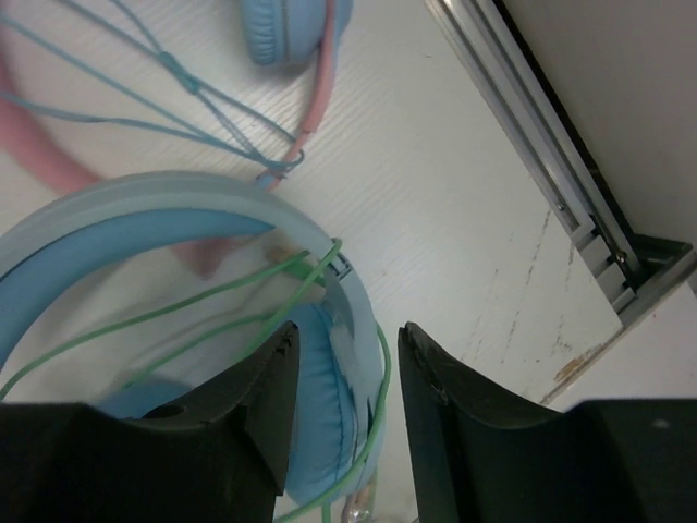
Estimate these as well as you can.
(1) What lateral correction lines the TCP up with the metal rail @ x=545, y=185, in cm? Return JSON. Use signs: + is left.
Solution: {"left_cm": -14.6}
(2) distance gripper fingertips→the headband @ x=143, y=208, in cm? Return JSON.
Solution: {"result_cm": 8.6}
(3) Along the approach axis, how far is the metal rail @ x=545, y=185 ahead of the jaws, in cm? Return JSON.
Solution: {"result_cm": 17.3}
